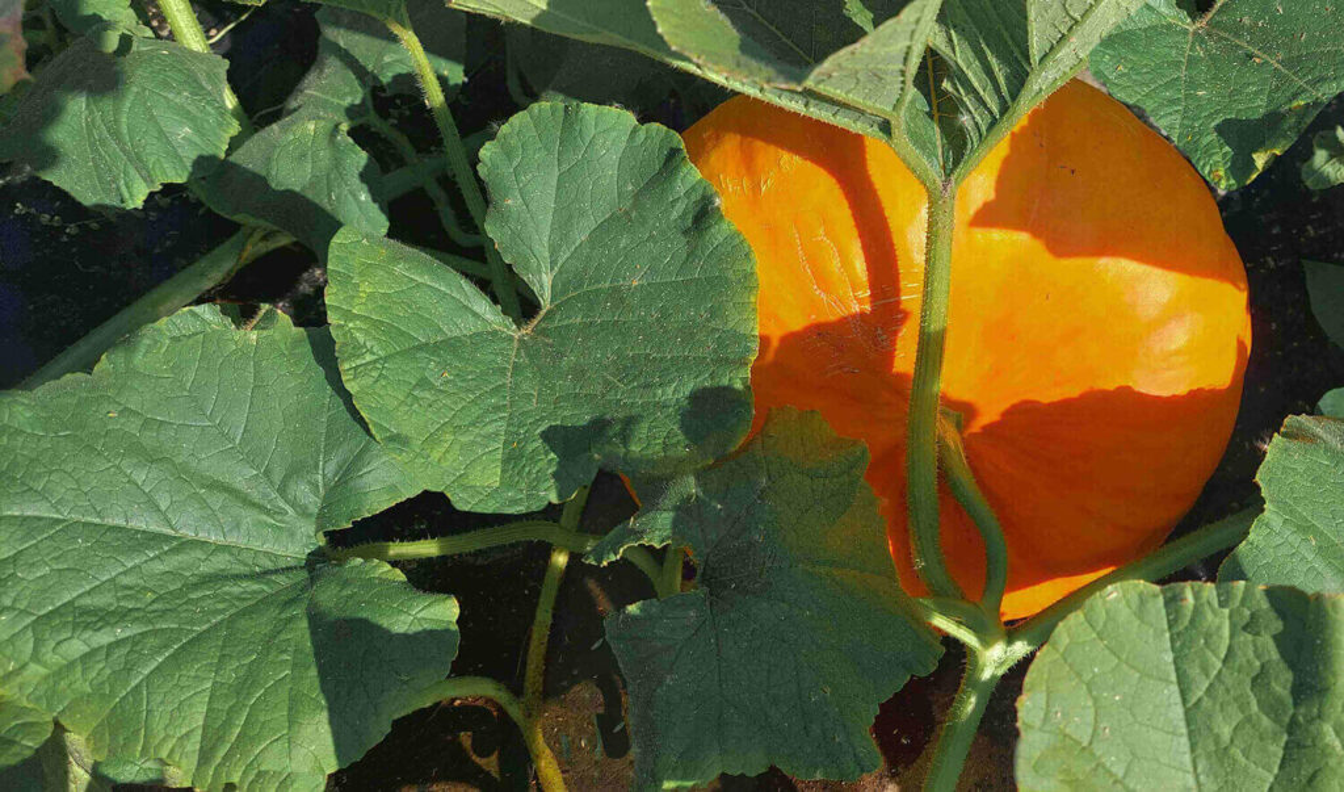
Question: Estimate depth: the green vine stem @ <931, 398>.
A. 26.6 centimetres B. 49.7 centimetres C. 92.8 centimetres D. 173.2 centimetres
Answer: C.

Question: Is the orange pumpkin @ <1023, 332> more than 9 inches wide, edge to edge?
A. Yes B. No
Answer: A.

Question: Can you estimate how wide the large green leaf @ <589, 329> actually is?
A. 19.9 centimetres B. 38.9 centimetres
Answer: A.

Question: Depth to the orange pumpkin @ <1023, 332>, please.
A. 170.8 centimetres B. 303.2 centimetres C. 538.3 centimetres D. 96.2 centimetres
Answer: D.

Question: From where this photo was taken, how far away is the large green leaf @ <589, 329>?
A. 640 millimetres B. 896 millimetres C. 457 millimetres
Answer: B.

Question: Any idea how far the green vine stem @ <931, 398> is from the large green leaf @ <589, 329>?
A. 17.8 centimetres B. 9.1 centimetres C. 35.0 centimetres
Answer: A.

